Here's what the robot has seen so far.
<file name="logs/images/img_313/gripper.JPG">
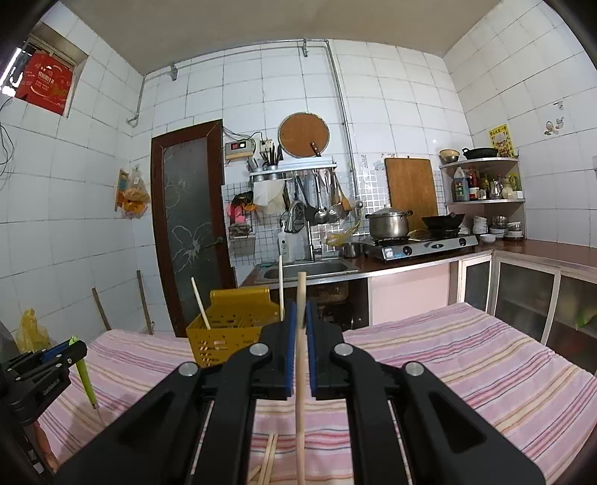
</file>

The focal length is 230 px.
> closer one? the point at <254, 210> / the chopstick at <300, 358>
the chopstick at <300, 358>
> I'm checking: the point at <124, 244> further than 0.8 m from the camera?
yes
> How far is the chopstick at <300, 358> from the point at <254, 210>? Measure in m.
1.51 m
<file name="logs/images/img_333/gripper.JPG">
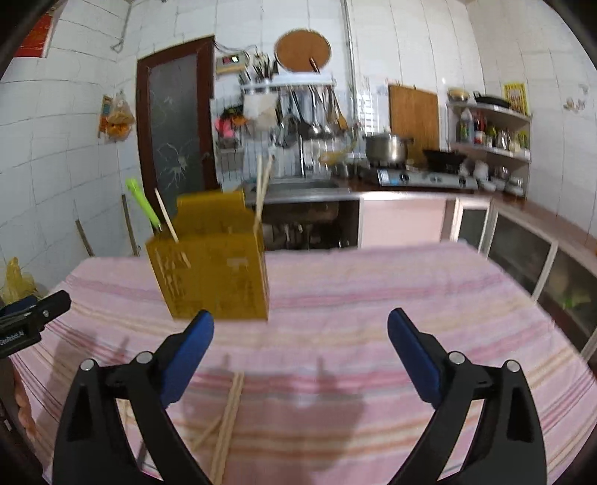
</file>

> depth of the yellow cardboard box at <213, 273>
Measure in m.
0.27 m
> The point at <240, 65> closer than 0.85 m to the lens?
no
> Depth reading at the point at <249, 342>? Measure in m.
0.27 m
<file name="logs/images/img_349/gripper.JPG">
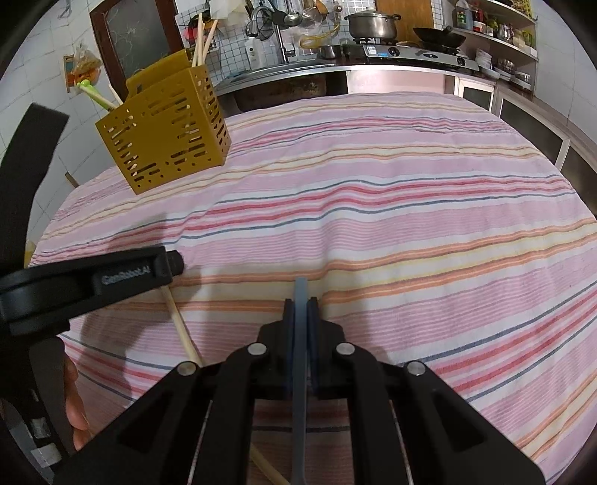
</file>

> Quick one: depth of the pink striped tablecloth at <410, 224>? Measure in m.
0.15 m
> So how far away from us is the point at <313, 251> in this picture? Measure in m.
0.15 m
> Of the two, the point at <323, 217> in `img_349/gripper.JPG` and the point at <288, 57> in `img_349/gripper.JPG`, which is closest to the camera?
the point at <323, 217> in `img_349/gripper.JPG`
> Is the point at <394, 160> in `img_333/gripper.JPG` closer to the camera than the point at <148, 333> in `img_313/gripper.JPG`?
yes
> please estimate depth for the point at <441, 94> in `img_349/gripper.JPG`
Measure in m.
0.32 m
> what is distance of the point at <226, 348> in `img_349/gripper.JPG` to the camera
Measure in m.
0.12 m
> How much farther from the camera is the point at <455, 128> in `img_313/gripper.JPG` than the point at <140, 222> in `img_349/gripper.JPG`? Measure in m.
1.38 m
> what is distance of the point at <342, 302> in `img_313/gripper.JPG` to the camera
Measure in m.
1.17 m
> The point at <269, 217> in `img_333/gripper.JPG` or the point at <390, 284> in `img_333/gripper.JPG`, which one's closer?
the point at <390, 284> in `img_333/gripper.JPG`
